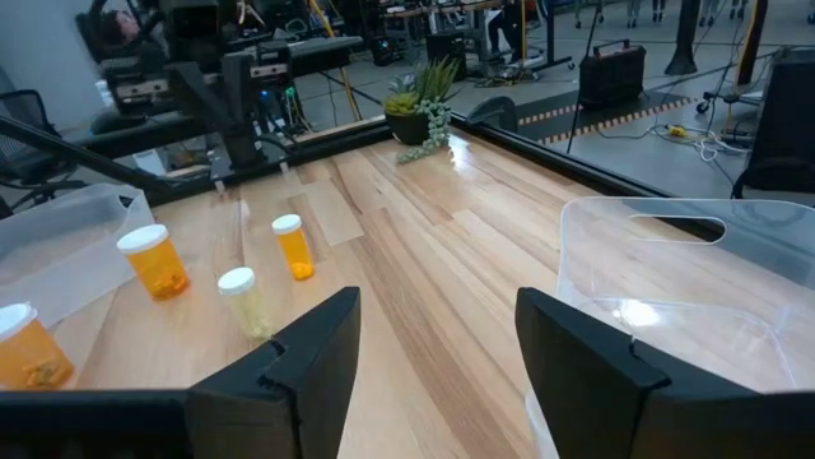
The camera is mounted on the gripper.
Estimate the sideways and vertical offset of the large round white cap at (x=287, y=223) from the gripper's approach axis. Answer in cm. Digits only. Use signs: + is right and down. (-11.9, 6.9)
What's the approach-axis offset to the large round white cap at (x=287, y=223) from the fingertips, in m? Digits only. 0.260
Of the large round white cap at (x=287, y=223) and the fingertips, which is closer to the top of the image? the large round white cap at (x=287, y=223)
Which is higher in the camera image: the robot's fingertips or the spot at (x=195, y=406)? the robot's fingertips
